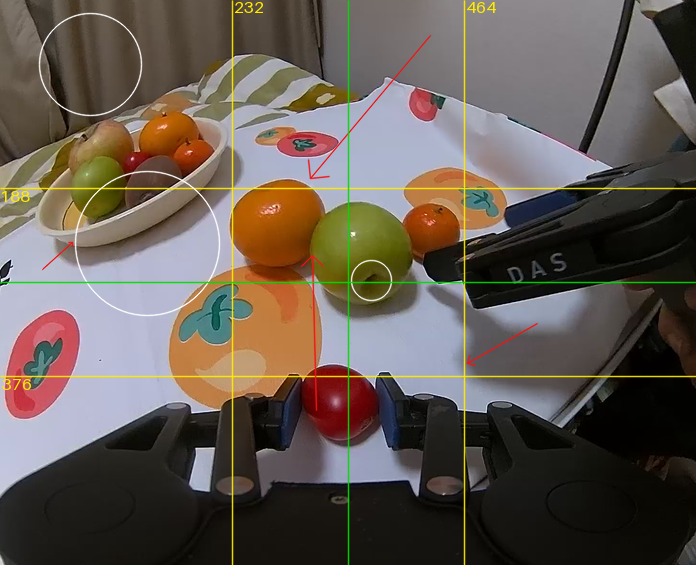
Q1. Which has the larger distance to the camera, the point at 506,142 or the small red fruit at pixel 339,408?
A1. the point at 506,142

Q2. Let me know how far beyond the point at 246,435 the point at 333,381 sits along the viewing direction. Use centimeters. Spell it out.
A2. six centimetres

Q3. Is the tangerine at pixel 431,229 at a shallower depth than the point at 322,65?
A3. yes

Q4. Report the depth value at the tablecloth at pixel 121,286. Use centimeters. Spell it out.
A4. twenty-one centimetres

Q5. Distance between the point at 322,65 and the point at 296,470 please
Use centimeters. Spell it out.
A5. one hundred fifty-five centimetres

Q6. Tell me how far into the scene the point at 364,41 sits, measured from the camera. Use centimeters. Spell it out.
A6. one hundred three centimetres

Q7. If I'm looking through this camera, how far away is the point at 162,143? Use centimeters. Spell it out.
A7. twenty-eight centimetres

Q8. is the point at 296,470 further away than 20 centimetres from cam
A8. no

